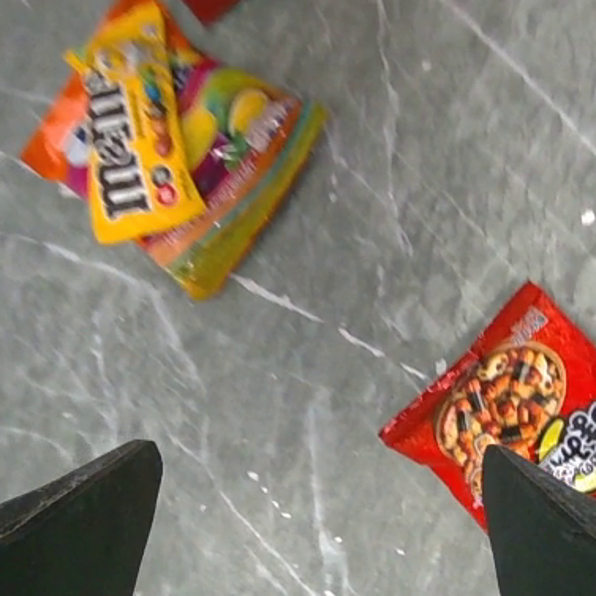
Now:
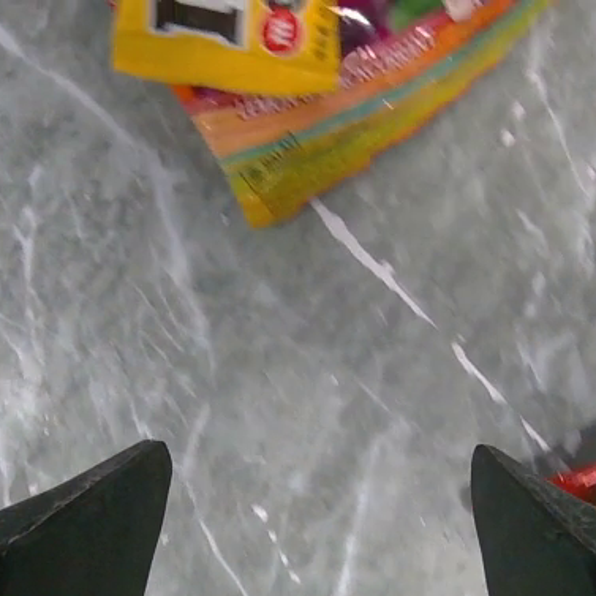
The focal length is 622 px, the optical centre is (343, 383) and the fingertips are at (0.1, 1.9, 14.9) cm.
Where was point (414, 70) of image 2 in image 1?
[252, 185]
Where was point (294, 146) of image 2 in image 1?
[200, 248]
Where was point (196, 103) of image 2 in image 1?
[147, 246]
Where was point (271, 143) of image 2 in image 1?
[187, 251]
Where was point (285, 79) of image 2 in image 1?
[179, 217]
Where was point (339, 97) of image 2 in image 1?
[214, 214]
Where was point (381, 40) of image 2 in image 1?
[227, 176]
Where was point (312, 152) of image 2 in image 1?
[211, 247]
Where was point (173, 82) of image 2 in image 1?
[129, 239]
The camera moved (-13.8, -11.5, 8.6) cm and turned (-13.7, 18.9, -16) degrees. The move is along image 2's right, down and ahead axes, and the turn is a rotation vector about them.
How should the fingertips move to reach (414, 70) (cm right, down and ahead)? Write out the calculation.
Same point in image 1: (252, 185)
Lens distortion: small
Corrected for the turn = (252, 185) rotated by (13.7, -18.9, 16) degrees = (98, -83)
Shift in x = 98 - 414 = -316 px
Pixels from centre = 98 - 343 = -245 px
Depth = (focal length × move right - pixels from centre × move ahead) / shift = (622 × (-13.8) - (-245) × 8.6) / (-316) = (-8583.6 - (-2107)) / (-316) = -6476.6 / (-316) = 20.5 cm
Right of the camera = (x - centre x) × depth / focal length = (414 - 343) × 20.5 / 622 = 2.3 cm
Down from the camera = (y - centre y) × depth / focal length = (70 - 383) × 20.5 / 622 = -10.3 cm
Offset = (right, down, depth) - fingertips = (2.3, -10.3, 20.5) - (0.1, 1.9, 14.9) = (2.2, -12.2, 5.6) cm
Is that point where the fingertips would close? no
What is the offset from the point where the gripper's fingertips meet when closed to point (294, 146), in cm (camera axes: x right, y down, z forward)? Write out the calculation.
Same point in image 1: (200, 248)
Lens distortion: small
Corrected for the turn = (200, 248) rotated by (13.7, -18.9, 16) degrees = (11, -30)
Shift in x = 11 - 294 = -283 px
Pixels from centre = 11 - 343 = -332 px
Depth = (focal length × move right - pixels from centre × move ahead) / shift = (622 × (-13.8) - (-332) × 8.6) / (-283) = (-8583.6 - (-2855.2)) / (-283) = -5728.4 / (-283) = 20.2 cm
Right of the camera = (x - centre x) × depth / focal length = (294 - 343) × 20.2 / 622 = -1.6 cm
Down from the camera = (y - centre y) × depth / focal length = (146 - 383) × 20.2 / 622 = -7.7 cm
Offset = (right, down, depth) - fingertips = (-1.6, -7.7, 20.2) - (0.1, 1.9, 14.9) = (-1.7, -9.6, 5.3) cm
Is that point where the fingertips would close? no
